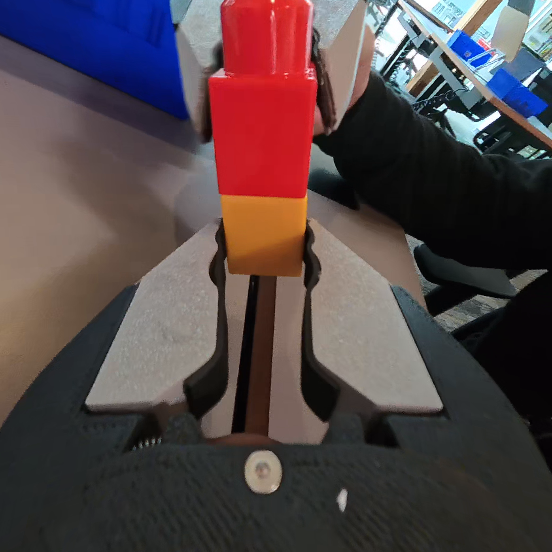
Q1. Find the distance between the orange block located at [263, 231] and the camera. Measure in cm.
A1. 11.7 cm

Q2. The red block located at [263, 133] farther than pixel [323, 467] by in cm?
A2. 3.8 cm

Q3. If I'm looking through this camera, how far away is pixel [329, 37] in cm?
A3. 10.7 cm

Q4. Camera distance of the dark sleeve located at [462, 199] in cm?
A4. 32.3 cm

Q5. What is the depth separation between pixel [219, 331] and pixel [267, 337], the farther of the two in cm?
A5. 12.5 cm

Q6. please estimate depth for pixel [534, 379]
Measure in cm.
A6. 34.5 cm

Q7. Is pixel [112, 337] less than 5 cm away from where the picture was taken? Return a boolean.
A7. false

